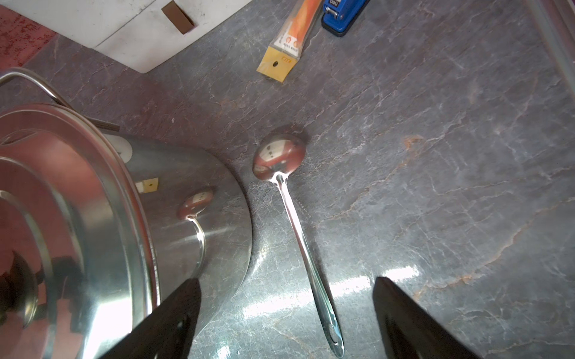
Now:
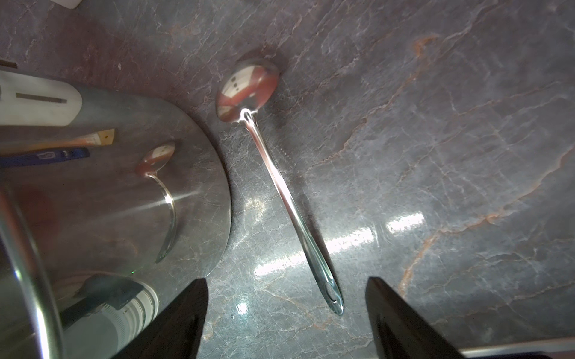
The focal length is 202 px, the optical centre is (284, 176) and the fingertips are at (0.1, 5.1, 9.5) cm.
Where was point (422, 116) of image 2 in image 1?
[411, 192]
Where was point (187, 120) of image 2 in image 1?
[223, 170]
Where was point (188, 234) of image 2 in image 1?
[209, 273]
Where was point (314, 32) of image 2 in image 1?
[332, 120]
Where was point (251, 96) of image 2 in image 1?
[282, 163]
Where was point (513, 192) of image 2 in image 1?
[481, 259]
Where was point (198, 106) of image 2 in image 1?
[234, 160]
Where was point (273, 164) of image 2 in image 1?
[297, 217]
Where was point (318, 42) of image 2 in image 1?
[335, 128]
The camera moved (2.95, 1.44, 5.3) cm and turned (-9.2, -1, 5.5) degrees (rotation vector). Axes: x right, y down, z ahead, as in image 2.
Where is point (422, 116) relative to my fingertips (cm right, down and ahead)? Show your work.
Same point in image 1: (411, 192)
Lens distortion: small, but non-square pixels can throw off triangulation
Depth by eye: about 17.6 cm
Right of the camera: about 12.1 cm
Down from the camera: about -4.9 cm
Offset = (right, down, depth) - fingertips = (12.1, -4.9, 17.6) - (0.1, 5.1, 9.5) = (12.0, -10.0, 8.1) cm
Would closing now pinch that exact spot? no
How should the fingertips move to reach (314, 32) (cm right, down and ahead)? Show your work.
Same point in image 1: (332, 120)
Lens distortion: small, but non-square pixels can throw off triangulation
Depth by eye: about 19.0 cm
Right of the camera: about 2.9 cm
Down from the camera: about -12.7 cm
Offset = (right, down, depth) - fingertips = (2.9, -12.7, 19.0) - (0.1, 5.1, 9.5) = (2.8, -17.8, 9.5) cm
Would closing now pinch that exact spot? no
